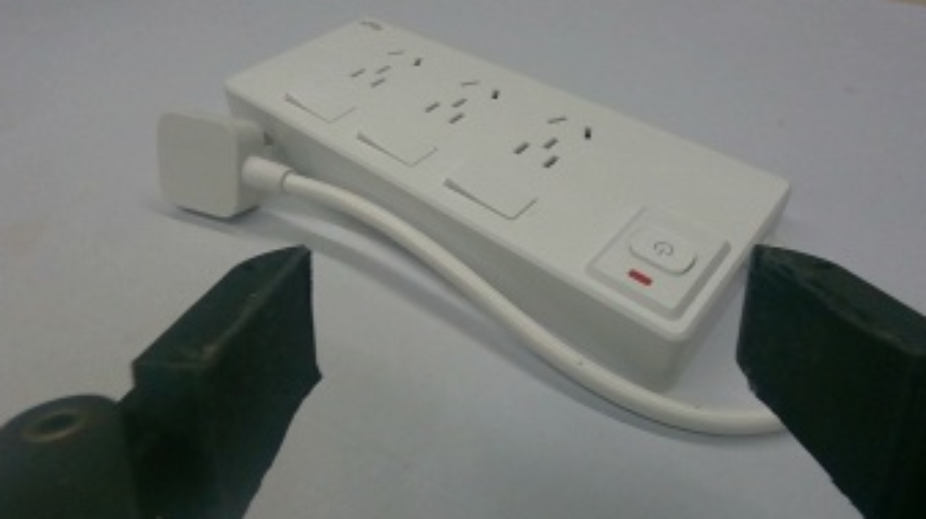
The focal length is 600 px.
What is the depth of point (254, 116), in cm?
25.1
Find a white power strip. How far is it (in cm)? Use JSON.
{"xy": [603, 218], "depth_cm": 18.9}
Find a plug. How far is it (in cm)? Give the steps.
Location: (207, 144)
Edge pixels: (211, 116), (211, 215)
Apparent size = 215 - 116 = 99 px
Physical size: about 3.6 cm
Distance = focal length * physical size / apparent size = 600 * 3.6 / 99 = 21.8 cm
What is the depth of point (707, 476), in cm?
15.5
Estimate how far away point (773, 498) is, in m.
0.15
